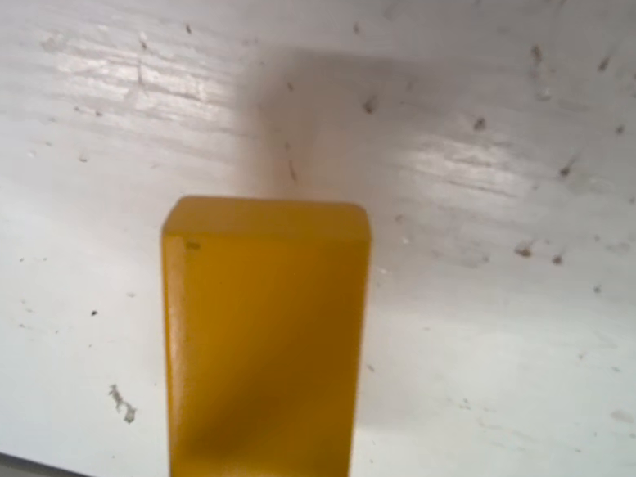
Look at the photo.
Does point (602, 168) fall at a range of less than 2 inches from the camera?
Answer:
no
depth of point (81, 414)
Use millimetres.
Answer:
151 millimetres
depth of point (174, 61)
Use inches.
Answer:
3.7 inches
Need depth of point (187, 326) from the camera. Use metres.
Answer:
0.078 metres
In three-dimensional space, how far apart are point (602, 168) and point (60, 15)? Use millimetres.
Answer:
99 millimetres
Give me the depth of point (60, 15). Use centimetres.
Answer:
8.9 centimetres
